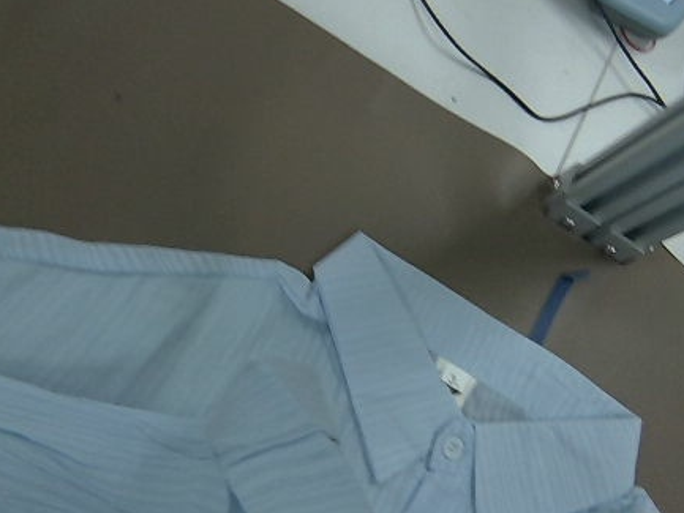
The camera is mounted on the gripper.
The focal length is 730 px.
### Is the surface at column 49, row 393 further back in the scene than the surface at column 670, row 232?
no

### I'd like the distance from the camera to the surface at column 623, row 22. Answer in a sentence.
The camera is separated from the surface at column 623, row 22 by 690 millimetres.

### The surface at column 332, row 469 vs the surface at column 405, row 338, which is nearer the lens? Answer in a sentence.
Between the surface at column 332, row 469 and the surface at column 405, row 338, the lens is nearest to the surface at column 332, row 469.

### What's the camera depth reading for the surface at column 567, row 198? Answer in a sentence.
The camera's distance to the surface at column 567, row 198 comes out to 440 millimetres.

